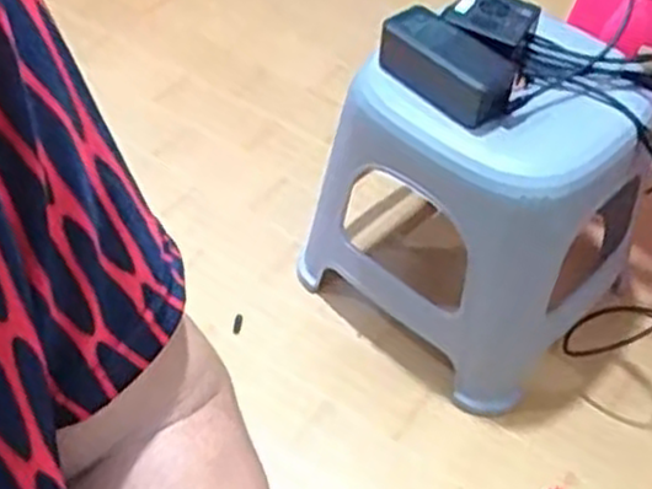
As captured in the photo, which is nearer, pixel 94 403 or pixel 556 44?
pixel 94 403

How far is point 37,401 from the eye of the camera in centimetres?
22.9

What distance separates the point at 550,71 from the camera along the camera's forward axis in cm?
88.8

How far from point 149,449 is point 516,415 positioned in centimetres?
74.7

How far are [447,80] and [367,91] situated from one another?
0.092 m

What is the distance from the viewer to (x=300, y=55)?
1379 millimetres

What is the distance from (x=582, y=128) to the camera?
0.848 m

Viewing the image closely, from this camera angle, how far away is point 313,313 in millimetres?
1061

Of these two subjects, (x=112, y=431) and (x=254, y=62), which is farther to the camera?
(x=254, y=62)

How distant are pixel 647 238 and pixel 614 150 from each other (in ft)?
1.322

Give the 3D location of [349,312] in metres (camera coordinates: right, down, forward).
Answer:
(0.028, 0.081, 1.053)

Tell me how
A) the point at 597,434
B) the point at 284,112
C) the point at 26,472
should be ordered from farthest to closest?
the point at 284,112 → the point at 597,434 → the point at 26,472

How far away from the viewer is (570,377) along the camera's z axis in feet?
3.291

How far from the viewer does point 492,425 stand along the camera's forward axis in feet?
3.172

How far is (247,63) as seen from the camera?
1.430 m

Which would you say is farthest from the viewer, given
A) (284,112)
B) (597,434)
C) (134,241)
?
(284,112)

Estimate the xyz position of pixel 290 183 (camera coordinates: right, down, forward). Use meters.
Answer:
(-0.048, -0.084, 1.230)

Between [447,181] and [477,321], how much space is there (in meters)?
0.172

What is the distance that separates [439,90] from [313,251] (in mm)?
262

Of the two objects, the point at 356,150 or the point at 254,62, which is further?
the point at 254,62

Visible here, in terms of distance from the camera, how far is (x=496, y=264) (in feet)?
2.839

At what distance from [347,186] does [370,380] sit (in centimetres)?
23.0

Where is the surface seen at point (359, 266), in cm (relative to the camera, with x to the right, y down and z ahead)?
(3.7, 2.4, 97.9)
